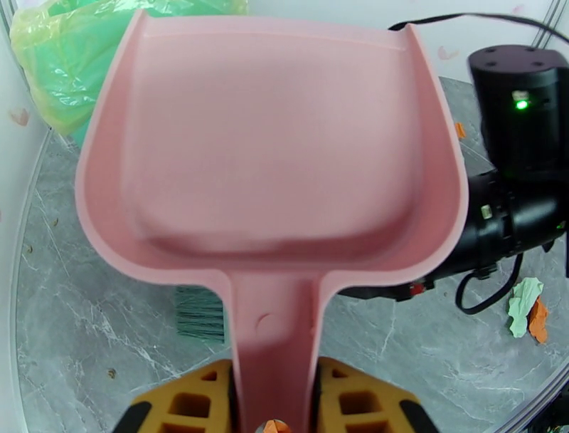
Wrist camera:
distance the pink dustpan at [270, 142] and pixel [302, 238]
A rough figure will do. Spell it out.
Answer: four centimetres
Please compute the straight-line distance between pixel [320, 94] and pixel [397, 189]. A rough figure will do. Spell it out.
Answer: five centimetres
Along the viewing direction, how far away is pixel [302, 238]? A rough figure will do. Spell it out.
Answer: eleven centimetres
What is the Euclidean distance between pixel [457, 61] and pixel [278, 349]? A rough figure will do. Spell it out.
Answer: seventy-six centimetres
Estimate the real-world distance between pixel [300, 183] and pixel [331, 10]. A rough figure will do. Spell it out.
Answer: forty-nine centimetres
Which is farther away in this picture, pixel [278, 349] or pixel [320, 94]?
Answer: pixel [320, 94]
